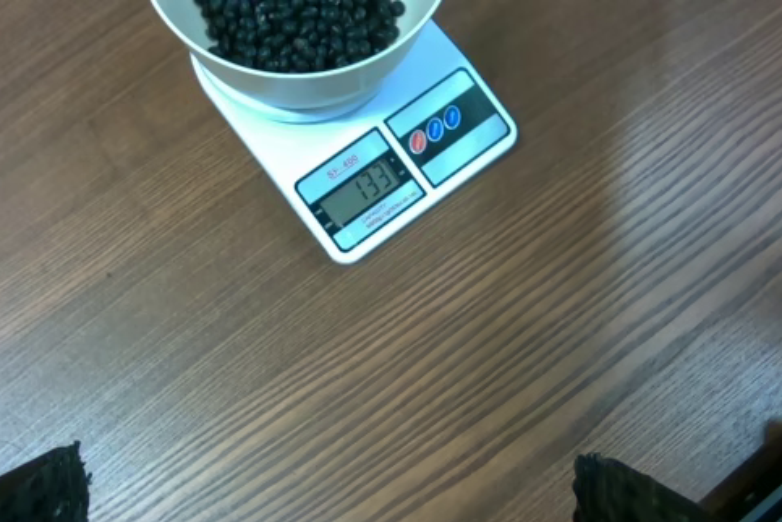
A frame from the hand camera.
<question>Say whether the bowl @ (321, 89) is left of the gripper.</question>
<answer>Yep</answer>
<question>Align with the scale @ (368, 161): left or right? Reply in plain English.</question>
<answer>Relative to the gripper, the scale @ (368, 161) is on the right.</answer>
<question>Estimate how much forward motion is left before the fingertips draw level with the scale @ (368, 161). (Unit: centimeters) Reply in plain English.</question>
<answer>Only counting the approach direction, the scale @ (368, 161) is forward of the fingertip plane by 26.7cm.</answer>
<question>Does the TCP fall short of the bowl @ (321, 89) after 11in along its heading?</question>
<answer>Nope</answer>
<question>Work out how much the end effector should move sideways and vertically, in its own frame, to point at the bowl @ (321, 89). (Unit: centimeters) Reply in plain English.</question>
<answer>The sideways and vertical offset from the gripper's axis to the bowl @ (321, 89) is 1.2cm left and 4.7cm up.</answer>
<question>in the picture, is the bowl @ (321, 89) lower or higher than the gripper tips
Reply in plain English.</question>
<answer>In the picture, the bowl @ (321, 89) appears higher than the gripper tips.</answer>
